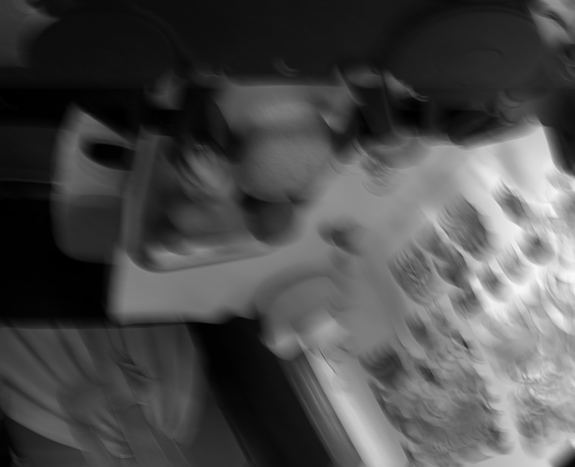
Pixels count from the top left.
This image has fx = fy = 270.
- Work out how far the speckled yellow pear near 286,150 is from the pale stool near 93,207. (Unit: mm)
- 566 millimeters
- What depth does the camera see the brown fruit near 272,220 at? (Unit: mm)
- 281 millimeters
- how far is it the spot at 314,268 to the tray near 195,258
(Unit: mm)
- 309 millimeters
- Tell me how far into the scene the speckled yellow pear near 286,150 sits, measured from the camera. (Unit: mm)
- 117 millimeters
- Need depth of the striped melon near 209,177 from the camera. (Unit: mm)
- 188 millimeters
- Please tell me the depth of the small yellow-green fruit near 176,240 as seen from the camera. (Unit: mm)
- 248 millimeters
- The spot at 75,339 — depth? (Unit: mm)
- 466 millimeters
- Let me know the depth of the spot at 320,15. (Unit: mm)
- 39 millimeters
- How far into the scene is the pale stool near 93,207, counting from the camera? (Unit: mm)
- 489 millimeters
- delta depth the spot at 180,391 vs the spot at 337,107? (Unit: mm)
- 304 millimeters
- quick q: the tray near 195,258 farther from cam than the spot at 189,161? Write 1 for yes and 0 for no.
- 1
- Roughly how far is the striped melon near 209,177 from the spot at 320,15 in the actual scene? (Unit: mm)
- 161 millimeters
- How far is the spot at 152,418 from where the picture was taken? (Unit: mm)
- 453 millimeters
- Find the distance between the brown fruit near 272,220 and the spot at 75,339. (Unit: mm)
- 617 millimeters
